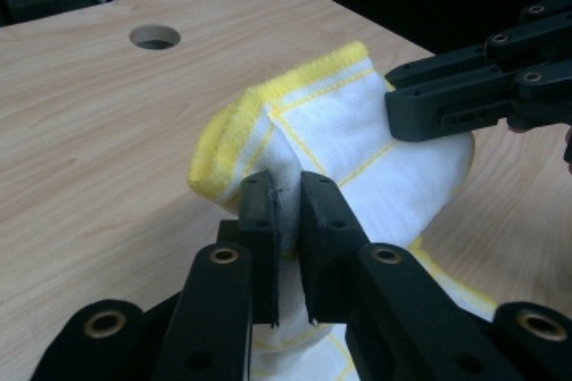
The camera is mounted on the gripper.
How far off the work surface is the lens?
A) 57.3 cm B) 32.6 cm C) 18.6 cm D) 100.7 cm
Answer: C) 18.6 cm
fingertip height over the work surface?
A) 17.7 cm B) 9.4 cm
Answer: B) 9.4 cm
